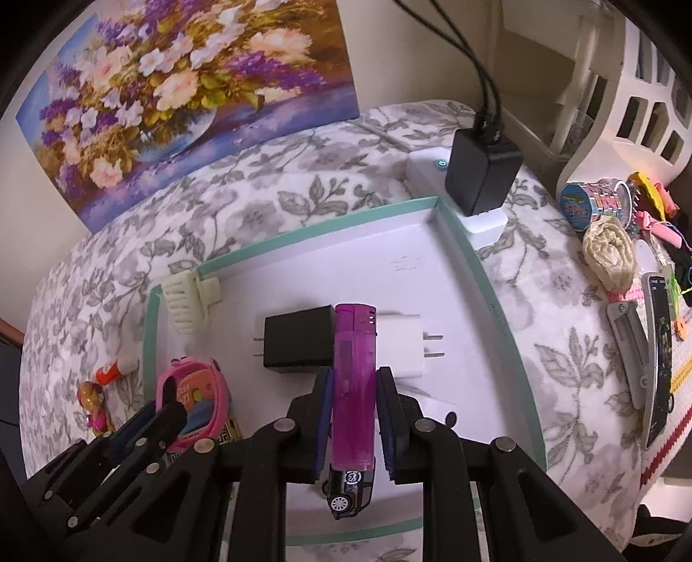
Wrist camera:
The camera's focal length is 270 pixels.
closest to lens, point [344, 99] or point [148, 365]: Point [148, 365].
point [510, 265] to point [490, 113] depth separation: 8.5 centimetres.
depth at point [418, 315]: 17.2 centimetres.
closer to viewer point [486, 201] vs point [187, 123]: Point [486, 201].
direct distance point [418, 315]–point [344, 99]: 32.9 centimetres.
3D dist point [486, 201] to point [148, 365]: 32.4 centimetres.
